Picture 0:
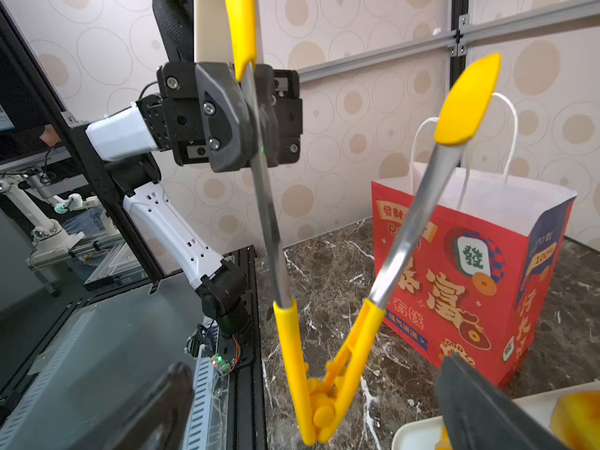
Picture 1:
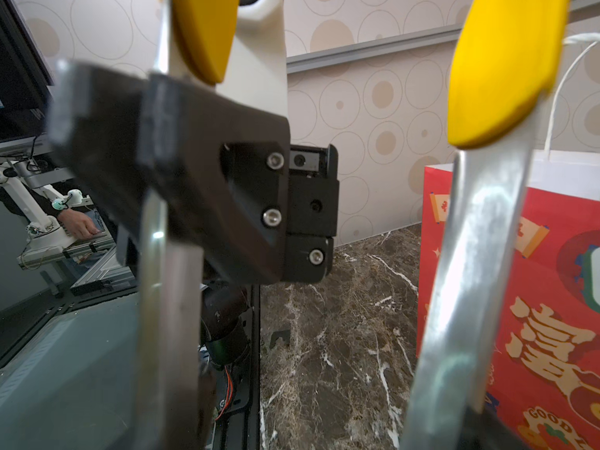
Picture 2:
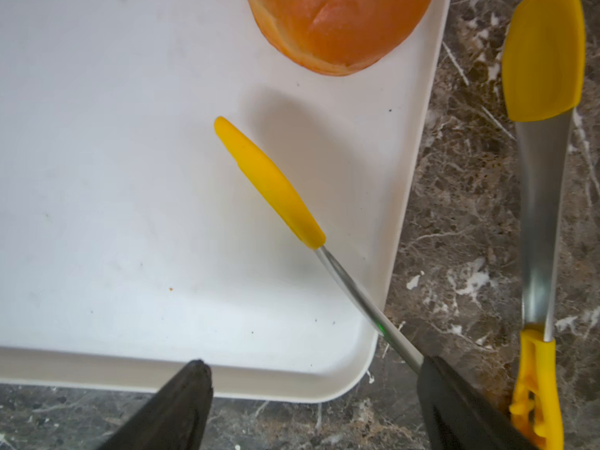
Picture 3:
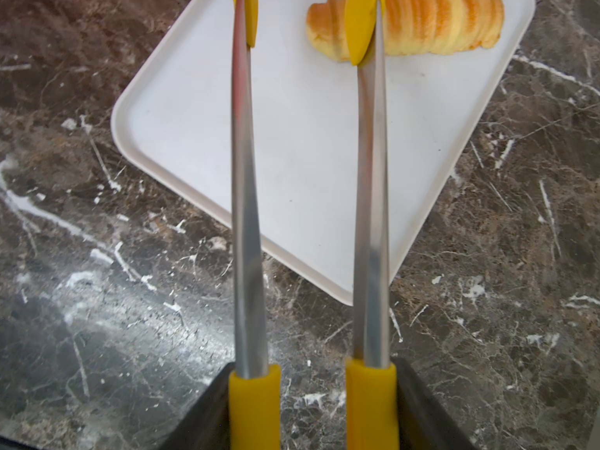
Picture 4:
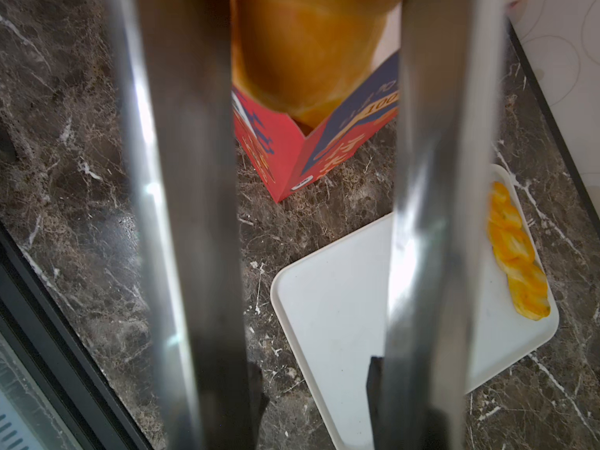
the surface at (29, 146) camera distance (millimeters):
322
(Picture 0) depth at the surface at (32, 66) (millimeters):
569
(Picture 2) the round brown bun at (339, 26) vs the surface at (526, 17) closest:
round brown bun at (339, 26)
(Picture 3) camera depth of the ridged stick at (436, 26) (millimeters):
238
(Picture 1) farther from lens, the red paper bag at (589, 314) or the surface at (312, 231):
red paper bag at (589, 314)
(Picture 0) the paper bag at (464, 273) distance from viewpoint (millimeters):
298
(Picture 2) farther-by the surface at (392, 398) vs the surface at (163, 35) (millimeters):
43
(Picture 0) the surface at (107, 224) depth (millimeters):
1265
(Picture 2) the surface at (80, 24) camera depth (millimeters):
130
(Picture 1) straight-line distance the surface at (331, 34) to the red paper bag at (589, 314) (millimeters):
617
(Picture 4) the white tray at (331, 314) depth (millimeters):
355
